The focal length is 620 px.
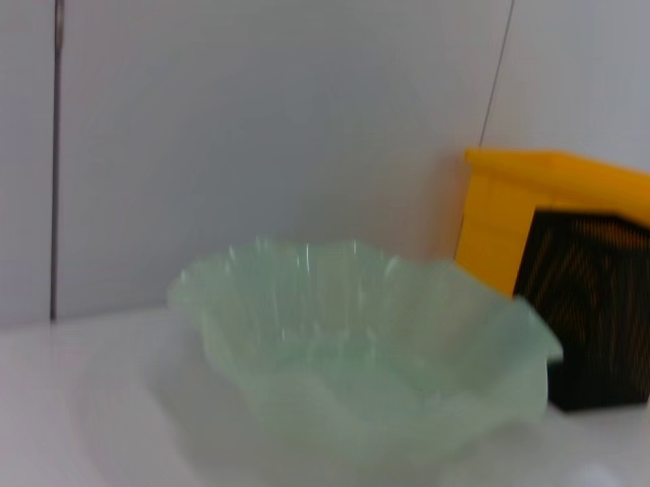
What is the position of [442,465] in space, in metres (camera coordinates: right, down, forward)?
(0.064, 0.113, 0.321)

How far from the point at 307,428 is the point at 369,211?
0.285m

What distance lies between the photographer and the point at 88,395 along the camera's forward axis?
33.6 cm

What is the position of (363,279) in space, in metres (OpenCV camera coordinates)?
(0.032, 0.024, 0.441)

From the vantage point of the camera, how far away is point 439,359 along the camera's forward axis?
0.405 meters

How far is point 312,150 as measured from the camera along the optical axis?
48.4 centimetres

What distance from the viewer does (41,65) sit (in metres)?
0.357

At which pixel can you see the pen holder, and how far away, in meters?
[594,304], 0.364 meters

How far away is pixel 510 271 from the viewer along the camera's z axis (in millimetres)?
541

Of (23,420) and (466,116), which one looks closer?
(23,420)

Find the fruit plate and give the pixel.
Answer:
(355, 345)

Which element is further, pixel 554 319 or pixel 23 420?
pixel 554 319

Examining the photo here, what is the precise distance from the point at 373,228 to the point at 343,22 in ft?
0.591

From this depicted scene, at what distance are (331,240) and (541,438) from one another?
9.32 inches

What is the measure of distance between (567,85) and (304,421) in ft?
1.742

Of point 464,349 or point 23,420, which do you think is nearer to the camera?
point 23,420

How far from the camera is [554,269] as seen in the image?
393 millimetres

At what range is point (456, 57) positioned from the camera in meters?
0.548

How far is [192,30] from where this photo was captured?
39.7cm
